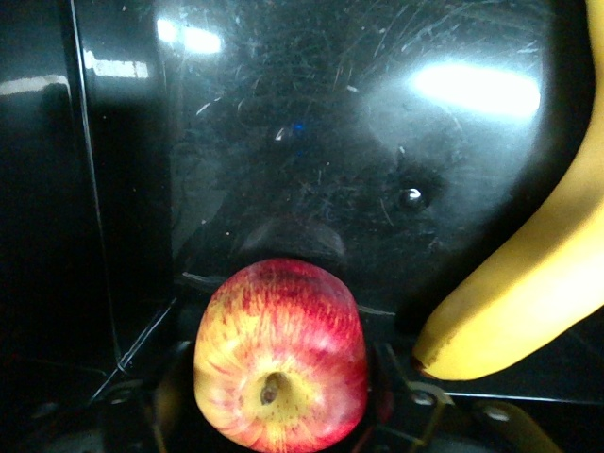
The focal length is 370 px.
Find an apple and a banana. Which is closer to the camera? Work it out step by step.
Apple: at (279, 360), depth ≈ 11.9 cm
Banana: at (540, 283), depth ≈ 14.0 cm
Comparison: 11.9 < 14.0
Closer: apple
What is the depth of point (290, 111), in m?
0.16
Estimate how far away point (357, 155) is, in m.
0.16
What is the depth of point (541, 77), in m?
0.15
